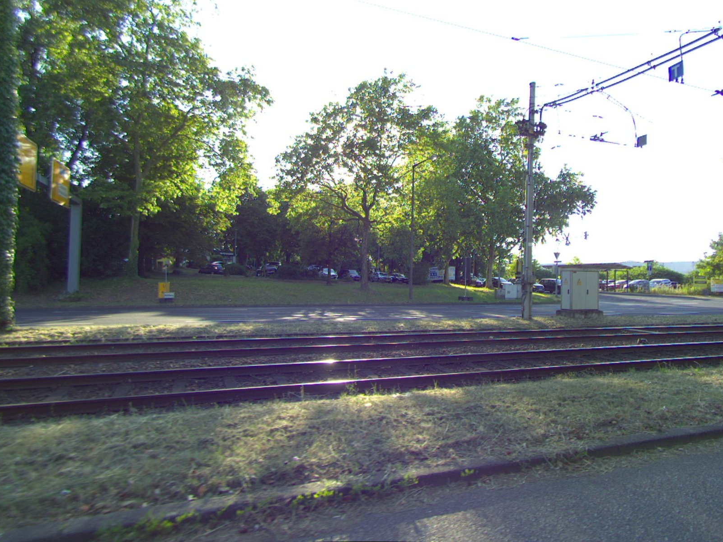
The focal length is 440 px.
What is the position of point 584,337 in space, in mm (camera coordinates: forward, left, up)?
(11804, -5954, -1712)

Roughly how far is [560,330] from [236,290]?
2247 centimetres

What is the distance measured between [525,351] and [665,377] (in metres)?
3.07

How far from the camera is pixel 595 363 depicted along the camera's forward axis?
7.53 meters

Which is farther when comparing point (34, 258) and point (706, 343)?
point (34, 258)

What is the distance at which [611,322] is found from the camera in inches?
603

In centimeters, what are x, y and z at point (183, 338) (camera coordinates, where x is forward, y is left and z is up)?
(1047, 417, -151)

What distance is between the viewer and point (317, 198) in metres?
37.0

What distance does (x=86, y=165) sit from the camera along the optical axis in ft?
132

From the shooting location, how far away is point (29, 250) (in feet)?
85.2

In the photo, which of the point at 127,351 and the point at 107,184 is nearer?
the point at 127,351

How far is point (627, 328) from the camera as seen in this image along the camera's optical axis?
14076 millimetres

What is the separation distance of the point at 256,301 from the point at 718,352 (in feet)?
76.6

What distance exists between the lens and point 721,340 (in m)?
11.1

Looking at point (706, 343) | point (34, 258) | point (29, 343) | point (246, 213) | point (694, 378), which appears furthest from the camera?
point (246, 213)

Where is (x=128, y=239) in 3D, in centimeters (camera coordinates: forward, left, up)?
(3279, 1704, 221)

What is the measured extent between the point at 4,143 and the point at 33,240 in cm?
1963

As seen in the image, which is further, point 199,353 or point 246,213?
point 246,213

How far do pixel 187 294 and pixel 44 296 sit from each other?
7629 millimetres

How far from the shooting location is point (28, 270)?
85.4ft

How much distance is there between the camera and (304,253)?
42.7m

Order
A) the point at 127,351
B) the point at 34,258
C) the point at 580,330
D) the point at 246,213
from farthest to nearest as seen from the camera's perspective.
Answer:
the point at 246,213 > the point at 34,258 > the point at 580,330 > the point at 127,351

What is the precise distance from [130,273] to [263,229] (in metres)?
37.2
